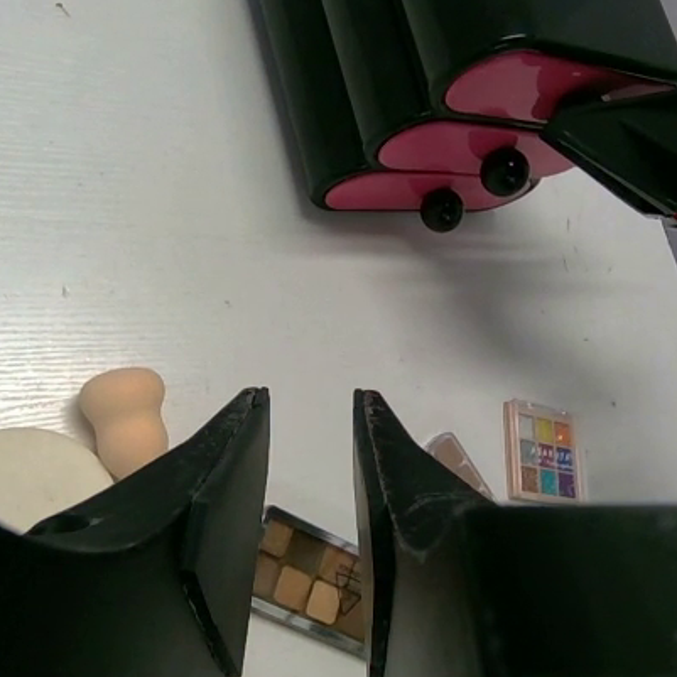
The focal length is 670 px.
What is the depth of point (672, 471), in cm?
57.0
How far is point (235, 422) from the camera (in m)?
0.118
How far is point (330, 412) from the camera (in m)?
0.403
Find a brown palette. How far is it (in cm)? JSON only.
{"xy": [306, 590], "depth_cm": 35.5}
